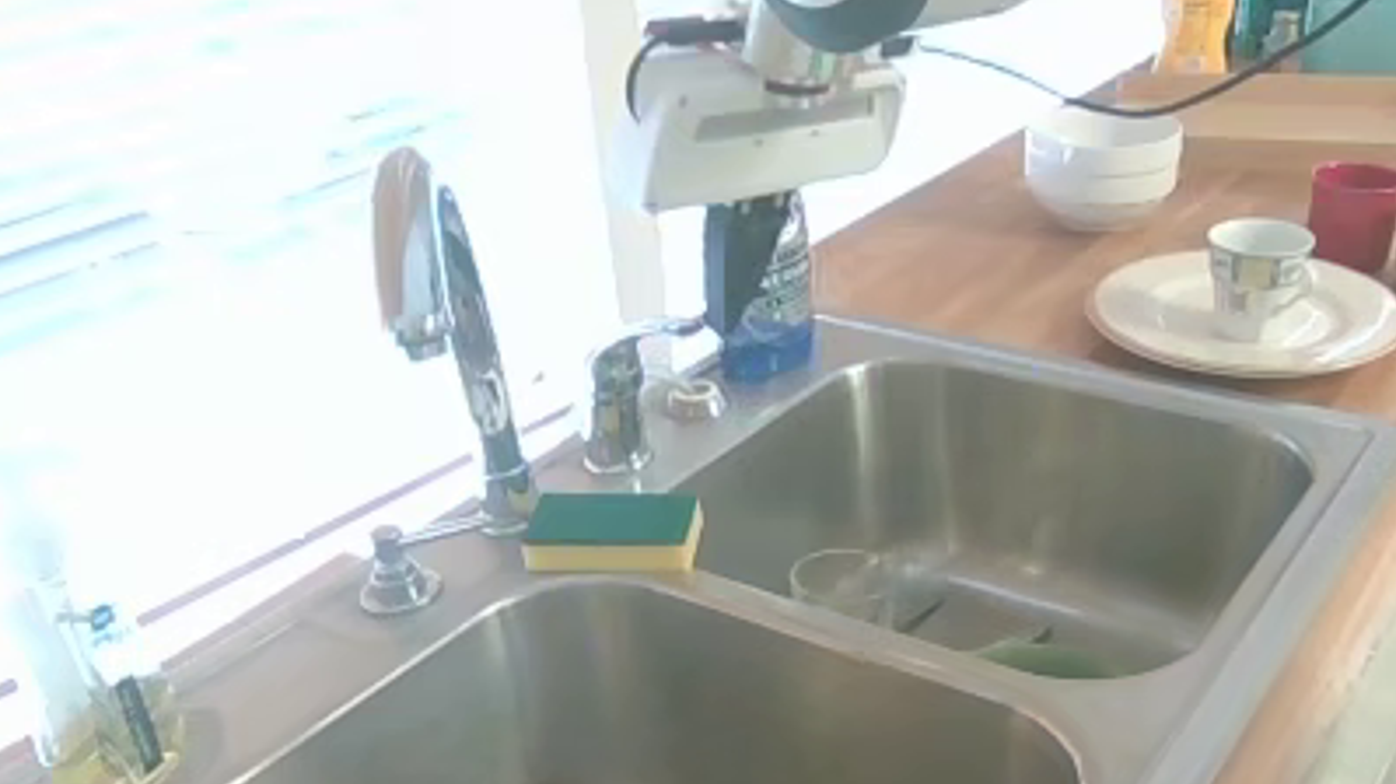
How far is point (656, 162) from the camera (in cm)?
72.7
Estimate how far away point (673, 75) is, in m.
0.709
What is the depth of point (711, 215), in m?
0.818
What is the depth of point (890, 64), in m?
0.806
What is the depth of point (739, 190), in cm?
78.8
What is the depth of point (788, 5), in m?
0.614
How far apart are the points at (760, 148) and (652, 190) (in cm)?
7.8
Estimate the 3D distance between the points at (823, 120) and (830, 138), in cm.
1.5
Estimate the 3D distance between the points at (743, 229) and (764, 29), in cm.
12.6
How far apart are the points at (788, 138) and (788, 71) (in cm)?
5.8
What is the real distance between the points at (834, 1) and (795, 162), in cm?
21.0
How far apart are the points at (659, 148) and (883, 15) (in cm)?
16.8
